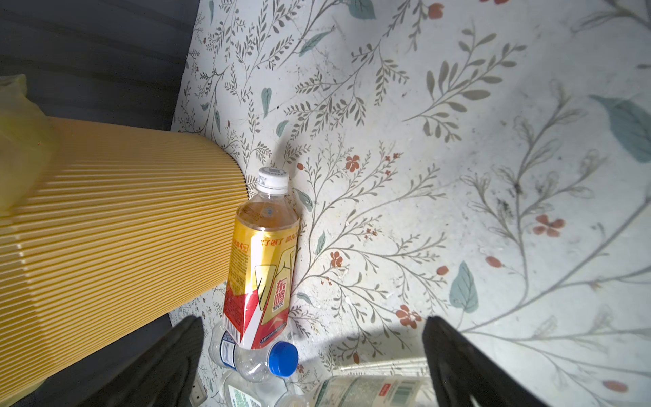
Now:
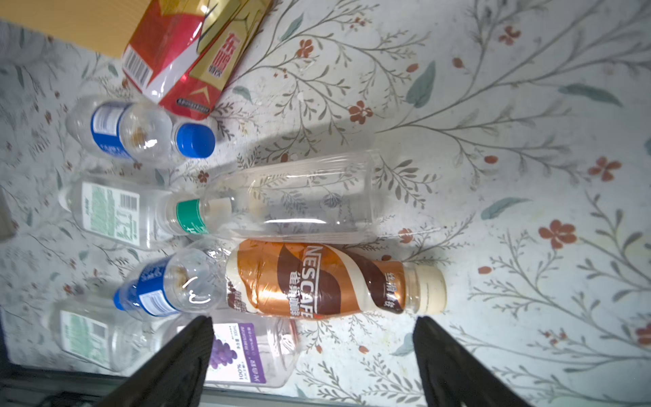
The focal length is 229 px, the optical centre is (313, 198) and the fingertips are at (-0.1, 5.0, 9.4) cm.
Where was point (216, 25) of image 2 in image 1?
[266, 288]
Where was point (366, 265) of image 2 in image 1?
out of view
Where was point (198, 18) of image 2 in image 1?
[254, 292]
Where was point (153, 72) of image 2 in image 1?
[241, 333]
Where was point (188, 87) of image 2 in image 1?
[264, 330]
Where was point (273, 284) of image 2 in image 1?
out of view
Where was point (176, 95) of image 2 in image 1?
[258, 339]
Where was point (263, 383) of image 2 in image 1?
out of view
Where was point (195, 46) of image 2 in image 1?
[258, 307]
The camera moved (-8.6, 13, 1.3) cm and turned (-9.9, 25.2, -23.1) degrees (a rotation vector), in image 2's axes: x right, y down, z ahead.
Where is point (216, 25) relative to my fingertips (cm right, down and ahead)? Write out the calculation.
Match in image 1: (266, 288)
Lens distortion: small, but non-square pixels can throw off triangulation
Depth by eye: about 17.7 cm
Right of the camera: about -7.6 cm
Down from the camera: about -12.6 cm
From the fingertips = (right, down, depth) - fingertips = (-7.6, -12.6, 17.7) - (-0.1, 5.0, 9.4) = (-7.5, -17.6, 8.3) cm
Between the fingers? no
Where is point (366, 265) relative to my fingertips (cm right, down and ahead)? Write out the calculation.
Match in image 1: out of view, so can't triangulate
Depth by eye: about 17.0 cm
Right of the camera: about 3.9 cm
Down from the camera: about 4.7 cm
From the fingertips = (right, down, depth) - fingertips = (3.9, 4.7, 17.0) - (-0.1, 5.0, 9.4) = (4.0, -0.3, 7.6) cm
Between the fingers? no
